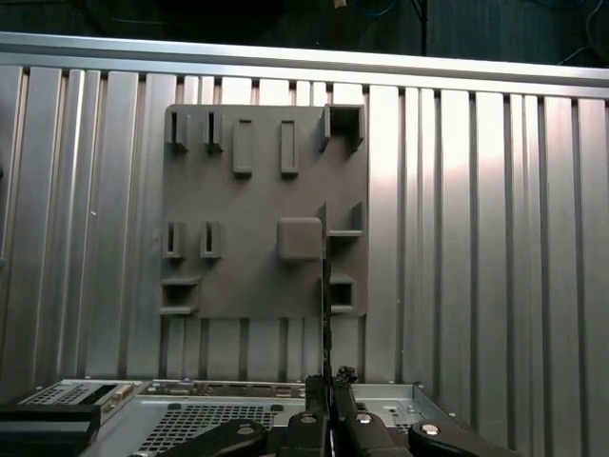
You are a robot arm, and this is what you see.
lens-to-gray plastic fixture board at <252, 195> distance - 38.0 centimeters
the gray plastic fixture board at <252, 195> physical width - 20.0 centimeters
